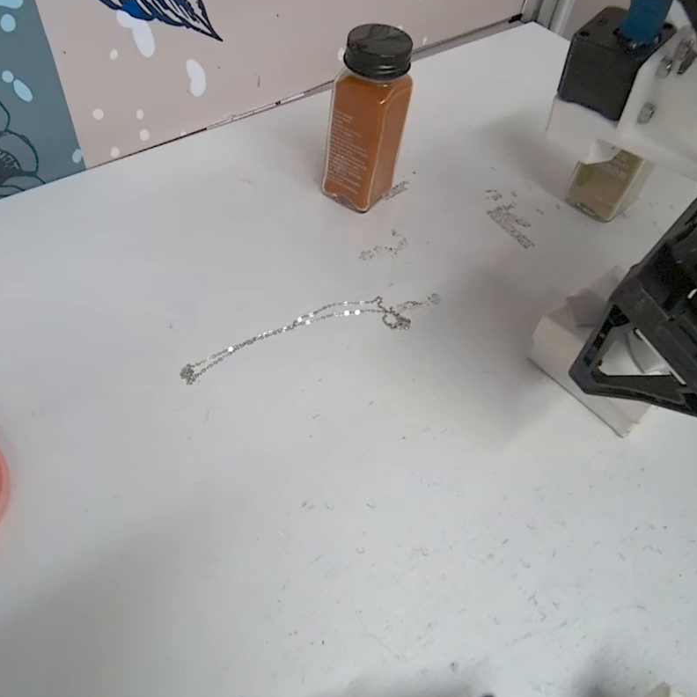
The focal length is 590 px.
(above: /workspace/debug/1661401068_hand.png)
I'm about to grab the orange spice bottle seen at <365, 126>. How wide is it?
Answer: 2.0 in
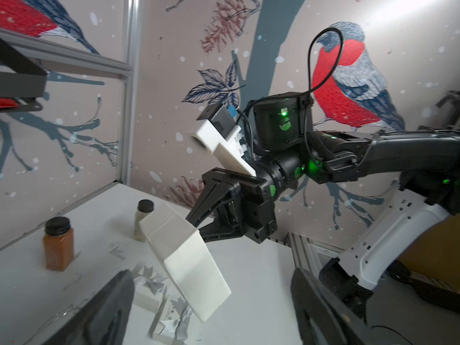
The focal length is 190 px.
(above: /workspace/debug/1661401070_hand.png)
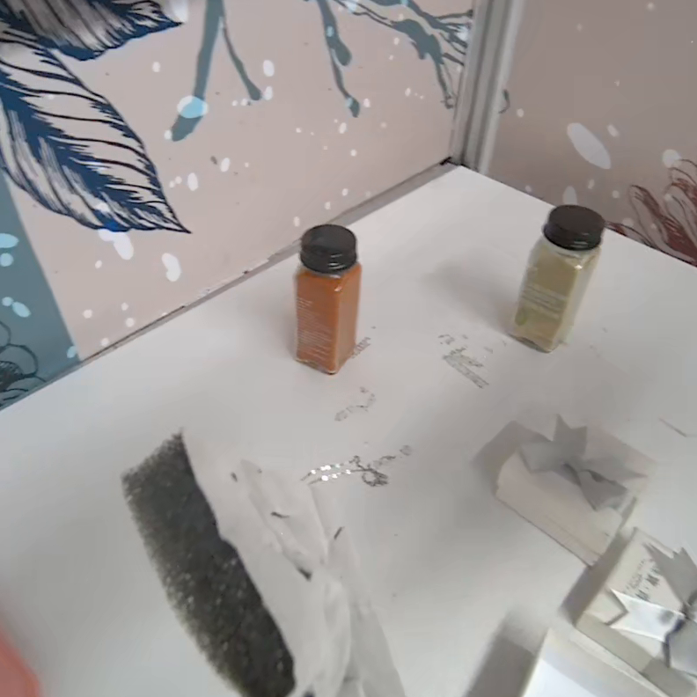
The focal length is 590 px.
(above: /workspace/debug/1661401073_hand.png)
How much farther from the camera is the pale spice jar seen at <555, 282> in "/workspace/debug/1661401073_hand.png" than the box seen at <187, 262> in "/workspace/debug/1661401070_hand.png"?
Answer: 13.1 in
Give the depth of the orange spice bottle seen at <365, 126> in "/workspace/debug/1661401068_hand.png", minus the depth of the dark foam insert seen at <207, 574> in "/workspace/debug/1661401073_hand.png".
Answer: 11.9 in
